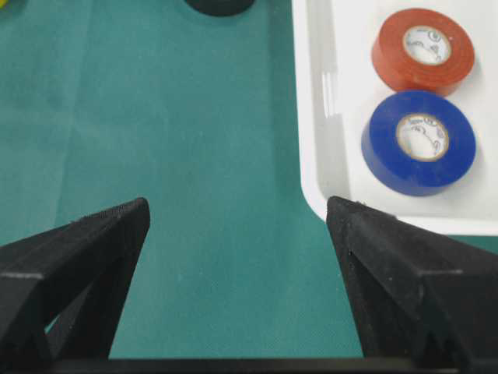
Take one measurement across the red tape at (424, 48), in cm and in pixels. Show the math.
True size ≈ 7.4 cm
Opposite edges: (374, 46), (474, 56)
Apparent size = √((474 - 374)² + (56 - 46)²) = 100 px
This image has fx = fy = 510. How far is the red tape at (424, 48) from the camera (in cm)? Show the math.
Depth = focal length × true size / apparent size = 510 × 7.4 / 100 = 37.7 cm
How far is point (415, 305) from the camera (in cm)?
9.3
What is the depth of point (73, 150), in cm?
33.8
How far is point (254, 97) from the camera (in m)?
0.368
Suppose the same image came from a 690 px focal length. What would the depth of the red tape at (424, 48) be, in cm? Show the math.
Depth = focal length × true size / apparent size = 690 × 7.4 / 100 = 51.1 cm
